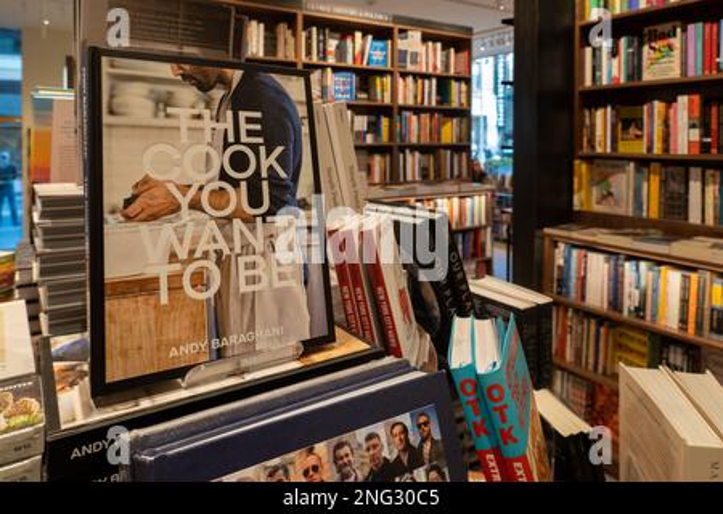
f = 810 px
From the lens, the red book near x=511, y=403 is about 981 mm away.
The depth at the spot at x=105, y=206 is 920 mm.
Between the spot at x=376, y=288 and the spot at x=121, y=397, the one closer to the camera is the spot at x=121, y=397.
The distance between the lens and the spot at x=58, y=439 is 861 mm.
